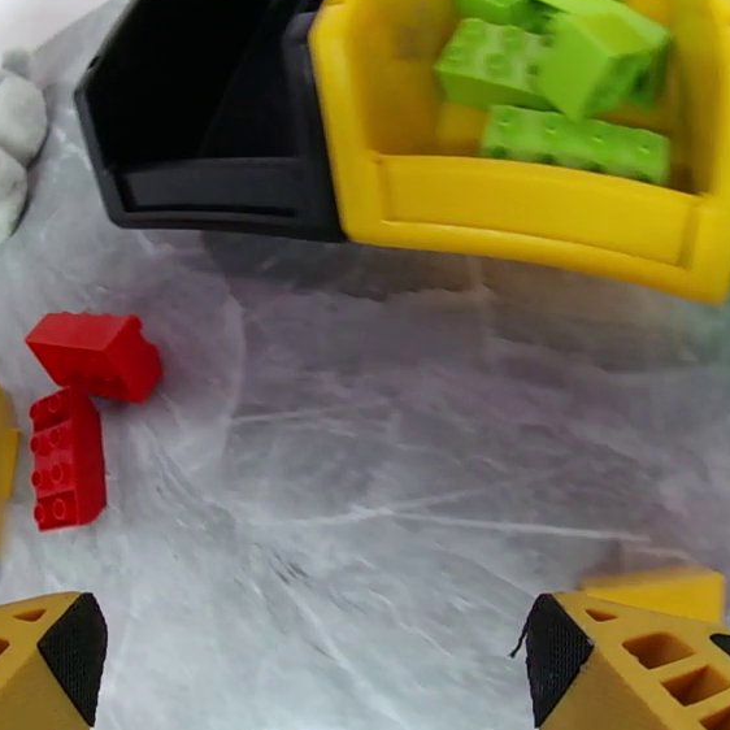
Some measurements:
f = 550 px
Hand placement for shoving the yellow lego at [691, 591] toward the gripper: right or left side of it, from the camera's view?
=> right
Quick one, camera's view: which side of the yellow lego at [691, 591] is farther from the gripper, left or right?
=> right
